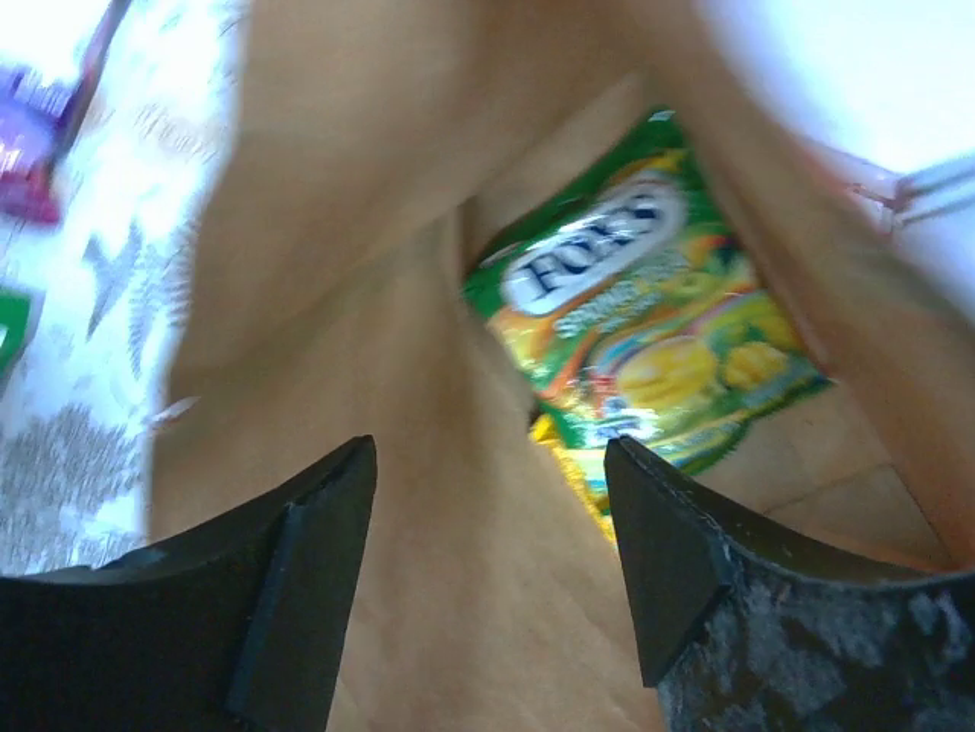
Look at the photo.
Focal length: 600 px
Horizontally in the image, the green packet @ [625, 298] is, relative to the crinkled purple snack packet @ [55, 41], to the right.
Toward the green packet @ [625, 298], the crinkled purple snack packet @ [55, 41] must move in the image in this vertical direction: down.
